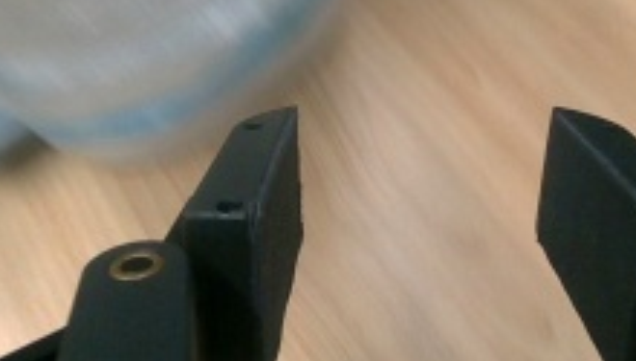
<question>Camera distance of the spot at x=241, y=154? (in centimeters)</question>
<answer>around 8.9 cm</answer>
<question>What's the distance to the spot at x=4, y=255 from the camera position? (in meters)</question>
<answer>around 0.260 m</answer>
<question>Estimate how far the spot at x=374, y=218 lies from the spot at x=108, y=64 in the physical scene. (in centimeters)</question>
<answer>around 12.9 cm</answer>
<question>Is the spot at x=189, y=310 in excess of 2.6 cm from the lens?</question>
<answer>yes</answer>
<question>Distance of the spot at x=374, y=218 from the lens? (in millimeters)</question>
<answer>around 275 mm</answer>
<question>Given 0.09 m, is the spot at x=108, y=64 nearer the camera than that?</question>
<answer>no</answer>
